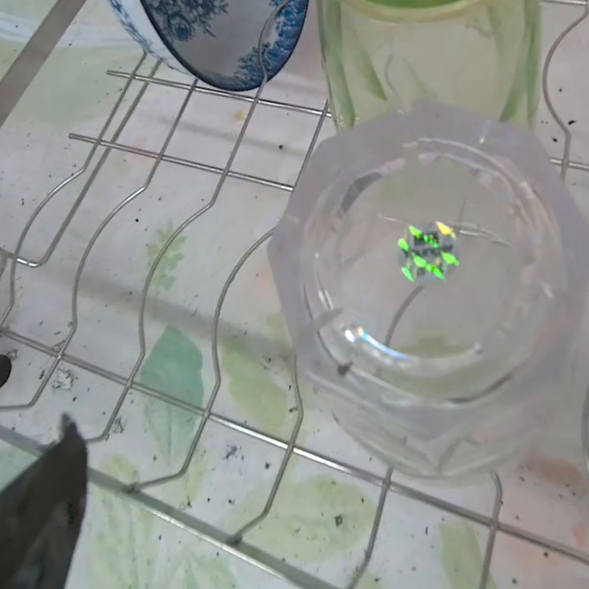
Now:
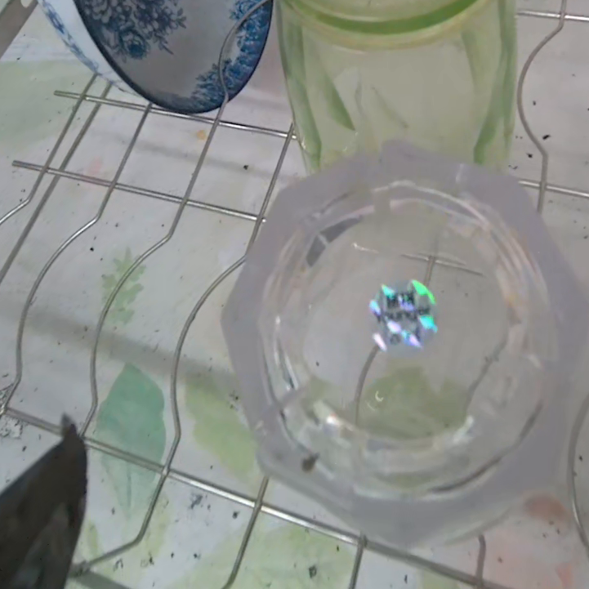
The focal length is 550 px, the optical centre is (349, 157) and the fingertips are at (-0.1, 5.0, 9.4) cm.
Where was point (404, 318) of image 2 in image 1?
[429, 254]
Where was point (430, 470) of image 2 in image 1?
[450, 382]
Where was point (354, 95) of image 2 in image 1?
[386, 66]
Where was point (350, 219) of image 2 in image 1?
[381, 171]
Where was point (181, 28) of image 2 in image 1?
[224, 13]
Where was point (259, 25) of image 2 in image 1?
[296, 12]
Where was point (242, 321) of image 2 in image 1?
[285, 255]
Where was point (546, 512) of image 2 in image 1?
[562, 476]
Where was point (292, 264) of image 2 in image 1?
[328, 208]
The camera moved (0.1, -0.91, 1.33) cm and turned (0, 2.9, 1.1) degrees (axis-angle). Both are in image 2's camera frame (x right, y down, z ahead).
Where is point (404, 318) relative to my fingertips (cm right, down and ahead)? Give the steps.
Same point in image 1: (429, 254)
Lens distortion: small
Corrected for the turn = (429, 254) rotated by (0, -2.9, -1.1) degrees = (403, 252)
Disparity in y = 252 - 318 = -66 px
Pixels from centre = 252 - 157 = 95 px
Depth = (focal length * move down - pixels from centre * move ahead) / disparity = (550 * (-0.91) - 95 * 1.33) / (-66) = (-500.5 - 126.35) / (-66) = -626.85 / (-66) = 9.5 cm
Right of the camera ~ 0.9 cm
Down from the camera ~ 2.6 cm
From the fingertips = (right, down, depth) - fingertips = (0.9, 2.6, 9.5) - (-0.1, 5.0, 9.4) = (1.0, -2.4, 0.1) cm
Would the fingertips close on that exact spot? no
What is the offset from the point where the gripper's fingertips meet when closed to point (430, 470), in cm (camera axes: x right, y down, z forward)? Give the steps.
Same point in image 1: (450, 382)
Lens distortion: small
Corrected for the turn = (450, 382) rotated by (0, -2.9, -1.1) degrees = (426, 378)
Disparity in y = 378 - 470 = -92 px
Pixels from centre = 378 - 157 = 221 px
Depth = (focal length * move down - pixels from centre * move ahead) / disparity = (550 * (-0.91) - 221 * 1.33) / (-92) = (-500.5 - 293.93) / (-92) = -794.43 / (-92) = 8.6 cm
Right of the camera ~ 1.3 cm
Down from the camera ~ 4.6 cm
From the fingertips = (right, down, depth) - fingertips = (1.3, 4.6, 8.6) - (-0.1, 5.0, 9.4) = (1.4, -0.4, -0.8) cm
Would the fingertips close on that exact spot? yes
